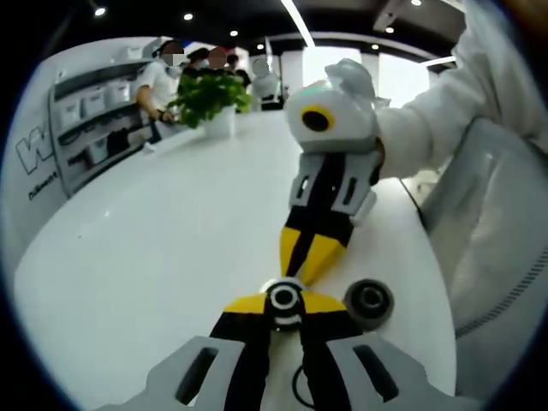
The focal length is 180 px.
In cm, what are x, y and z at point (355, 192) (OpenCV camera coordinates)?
(6.0, -1.4, 13.4)

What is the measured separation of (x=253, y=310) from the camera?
8.5 cm

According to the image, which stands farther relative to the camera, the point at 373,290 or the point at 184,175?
the point at 184,175

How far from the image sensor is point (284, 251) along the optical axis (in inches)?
5.87

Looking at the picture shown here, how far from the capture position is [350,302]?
112mm

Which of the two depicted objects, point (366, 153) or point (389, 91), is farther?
point (389, 91)

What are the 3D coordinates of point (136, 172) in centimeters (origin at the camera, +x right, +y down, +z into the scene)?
(-48.1, -12.5, 46.2)

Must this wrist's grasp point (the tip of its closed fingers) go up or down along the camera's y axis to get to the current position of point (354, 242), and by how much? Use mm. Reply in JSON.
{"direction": "up", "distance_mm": 23}

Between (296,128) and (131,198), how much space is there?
38.8 cm

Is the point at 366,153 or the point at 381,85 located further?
the point at 381,85

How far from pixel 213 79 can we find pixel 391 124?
0.663 meters

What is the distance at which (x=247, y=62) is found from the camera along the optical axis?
3.715 metres

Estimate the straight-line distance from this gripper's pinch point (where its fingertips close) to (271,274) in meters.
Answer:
0.045

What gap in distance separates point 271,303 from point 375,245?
13.3 centimetres

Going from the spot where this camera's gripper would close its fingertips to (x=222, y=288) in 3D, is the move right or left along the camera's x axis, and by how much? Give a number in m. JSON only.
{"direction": "left", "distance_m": 0.055}

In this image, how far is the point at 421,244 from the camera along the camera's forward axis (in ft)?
0.553

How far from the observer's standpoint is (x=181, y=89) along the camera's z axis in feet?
1.723

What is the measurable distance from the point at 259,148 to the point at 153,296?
1.468 ft

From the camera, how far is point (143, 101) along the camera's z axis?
0.806 metres

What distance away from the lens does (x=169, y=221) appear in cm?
23.2

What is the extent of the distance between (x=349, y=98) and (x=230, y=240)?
7.18 inches

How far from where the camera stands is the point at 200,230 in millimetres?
213

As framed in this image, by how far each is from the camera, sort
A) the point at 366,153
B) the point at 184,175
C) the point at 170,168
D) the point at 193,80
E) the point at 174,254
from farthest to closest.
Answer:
1. the point at 193,80
2. the point at 170,168
3. the point at 184,175
4. the point at 174,254
5. the point at 366,153

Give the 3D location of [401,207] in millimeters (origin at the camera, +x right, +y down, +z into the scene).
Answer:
(183, -3, 232)

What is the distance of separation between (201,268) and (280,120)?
1031mm

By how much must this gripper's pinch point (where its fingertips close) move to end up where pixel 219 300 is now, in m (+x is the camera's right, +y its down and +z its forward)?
(-0.055, 0.020, 0.021)

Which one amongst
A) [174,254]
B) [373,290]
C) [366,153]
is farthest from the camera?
[174,254]
